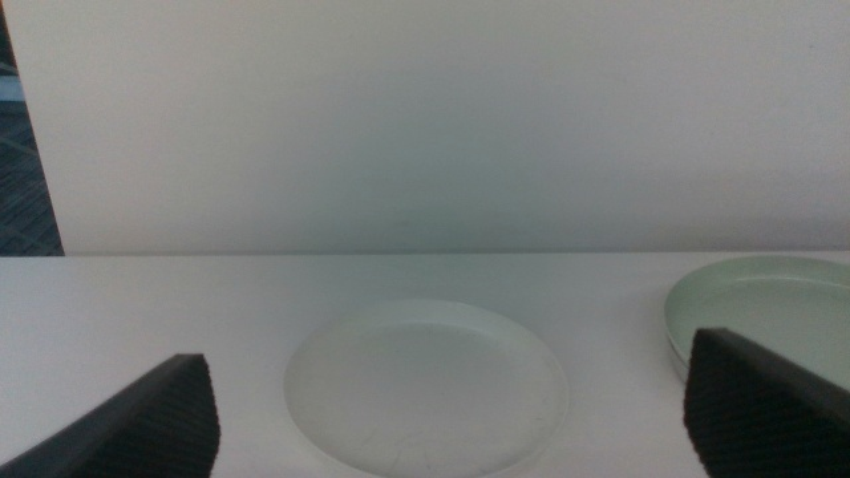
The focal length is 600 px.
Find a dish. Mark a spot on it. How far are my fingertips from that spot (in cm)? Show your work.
Where the fingertips would meet: at (450, 386), depth ~ 11.9 cm
Dish: at (426, 384), depth ~ 41.1 cm
Ahead = object depth - fingertip depth = 41.1 - 11.9 = 29.2 cm
Right of the fingertips ~ -0.7 cm
Down from the fingertips ~ 6.9 cm
Total distance = sqrt(ahead**2 + right**2 + down**2) = sqrt(29.2**2 + (-0.7)**2 + 6.9**2) = 30.0 cm
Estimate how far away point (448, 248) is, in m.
0.664
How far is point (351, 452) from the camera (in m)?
0.353
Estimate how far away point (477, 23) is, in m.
0.558
